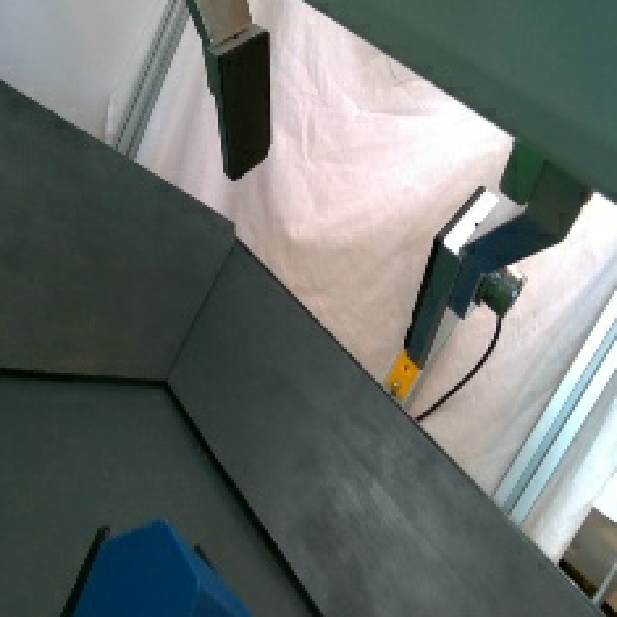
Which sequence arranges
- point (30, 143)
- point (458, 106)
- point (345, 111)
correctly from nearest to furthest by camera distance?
point (30, 143) → point (458, 106) → point (345, 111)

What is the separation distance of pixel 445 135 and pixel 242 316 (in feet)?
1.198

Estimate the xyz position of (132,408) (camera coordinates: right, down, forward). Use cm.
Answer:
(-19.5, 8.3, 44.8)

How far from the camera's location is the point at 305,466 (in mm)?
462

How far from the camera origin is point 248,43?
13.6 centimetres

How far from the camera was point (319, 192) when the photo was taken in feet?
2.299

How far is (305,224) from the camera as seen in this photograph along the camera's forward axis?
2.282 ft

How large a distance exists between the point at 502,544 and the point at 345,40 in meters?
0.645

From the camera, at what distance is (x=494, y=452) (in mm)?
543

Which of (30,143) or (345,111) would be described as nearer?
(30,143)

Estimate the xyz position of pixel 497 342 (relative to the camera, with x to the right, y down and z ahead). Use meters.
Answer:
(0.254, 0.035, 0.557)

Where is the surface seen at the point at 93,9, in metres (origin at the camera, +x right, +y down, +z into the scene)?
(-0.471, -0.491, 0.890)

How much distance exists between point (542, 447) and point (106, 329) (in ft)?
1.707

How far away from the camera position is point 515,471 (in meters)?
0.498

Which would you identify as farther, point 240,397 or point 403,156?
point 403,156

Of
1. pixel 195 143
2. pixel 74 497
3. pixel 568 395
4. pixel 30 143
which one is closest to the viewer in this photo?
pixel 74 497

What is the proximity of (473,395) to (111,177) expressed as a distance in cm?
50.9

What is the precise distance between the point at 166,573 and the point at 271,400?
350 millimetres

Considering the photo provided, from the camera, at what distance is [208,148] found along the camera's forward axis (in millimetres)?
868

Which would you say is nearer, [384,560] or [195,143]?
[384,560]

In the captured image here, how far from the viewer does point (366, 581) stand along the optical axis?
400mm

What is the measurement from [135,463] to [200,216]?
1.001 feet

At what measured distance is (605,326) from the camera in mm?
491
